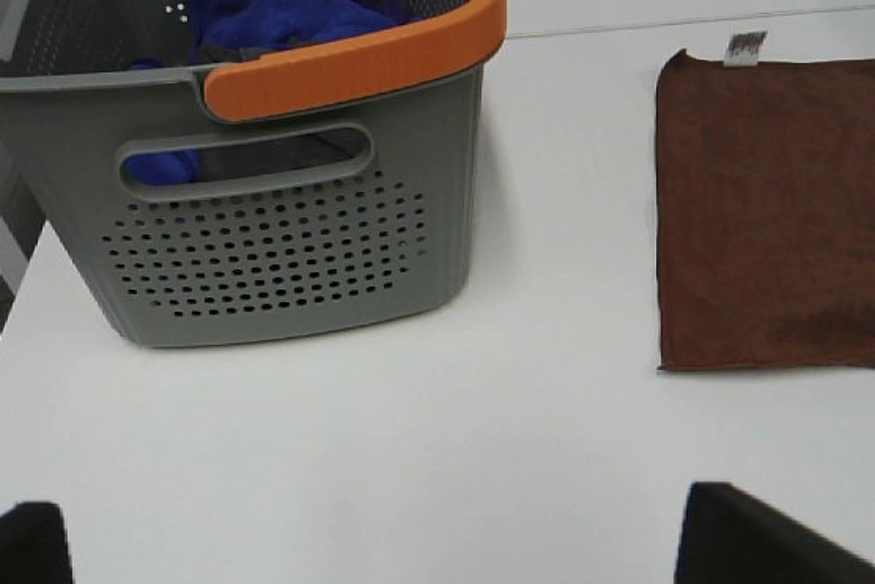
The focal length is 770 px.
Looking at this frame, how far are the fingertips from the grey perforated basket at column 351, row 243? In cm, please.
Approx. 31.1 cm.
